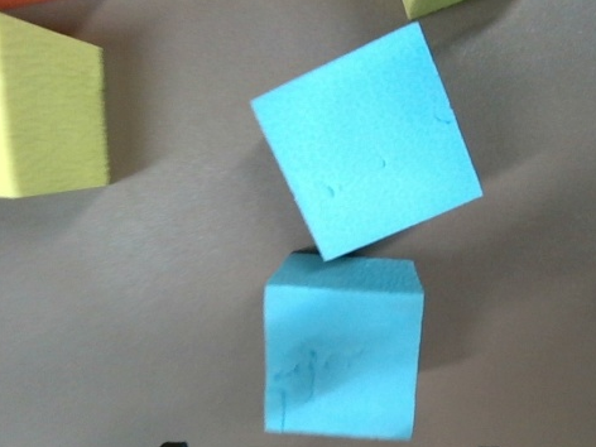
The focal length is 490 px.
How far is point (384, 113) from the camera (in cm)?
15.7
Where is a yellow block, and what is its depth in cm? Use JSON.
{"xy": [29, 85], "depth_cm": 17.3}
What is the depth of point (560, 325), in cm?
24.0
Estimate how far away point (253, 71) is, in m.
0.212
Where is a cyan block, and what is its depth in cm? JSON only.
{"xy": [344, 316], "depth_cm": 18.1}
